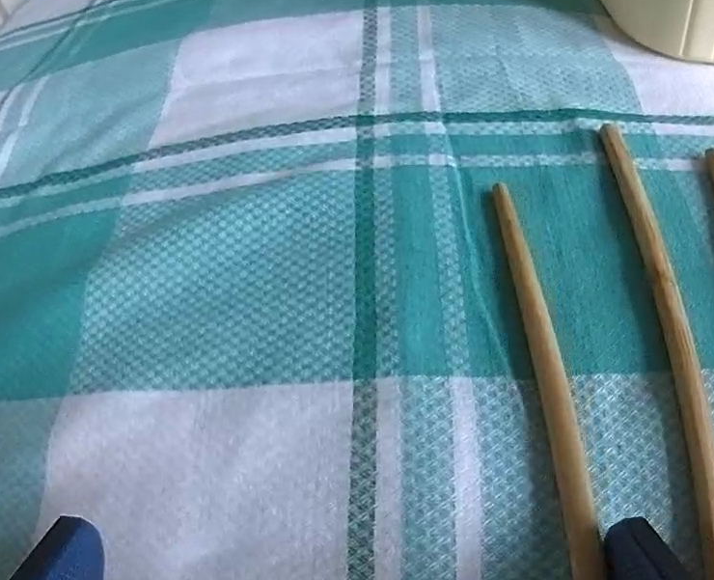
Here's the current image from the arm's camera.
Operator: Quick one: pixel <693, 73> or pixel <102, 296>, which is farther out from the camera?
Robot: pixel <693, 73>
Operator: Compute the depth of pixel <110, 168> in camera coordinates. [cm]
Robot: approx. 20.2cm
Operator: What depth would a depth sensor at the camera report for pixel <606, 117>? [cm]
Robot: approx. 18.4cm
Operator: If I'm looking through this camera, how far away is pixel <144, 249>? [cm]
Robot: approx. 17.2cm
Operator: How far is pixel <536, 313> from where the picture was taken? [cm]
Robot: approx. 13.9cm
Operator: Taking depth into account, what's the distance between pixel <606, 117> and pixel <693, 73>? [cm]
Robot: approx. 5.9cm
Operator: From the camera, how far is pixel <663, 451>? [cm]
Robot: approx. 11.6cm
